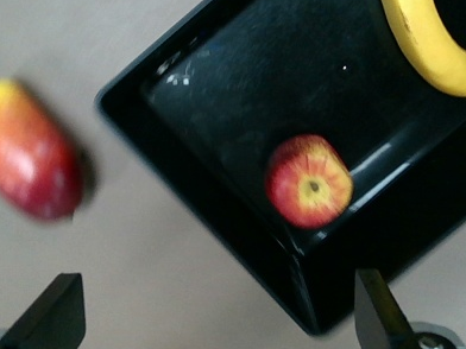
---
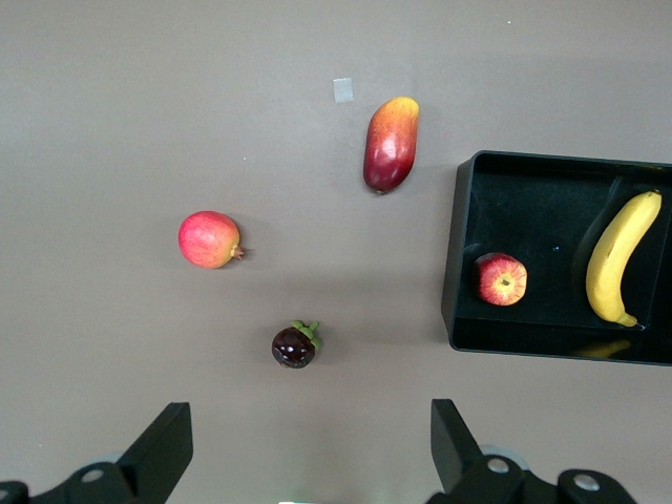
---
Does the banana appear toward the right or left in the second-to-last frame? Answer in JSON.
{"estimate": "right"}
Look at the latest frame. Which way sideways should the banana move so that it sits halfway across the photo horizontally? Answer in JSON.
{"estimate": "left"}
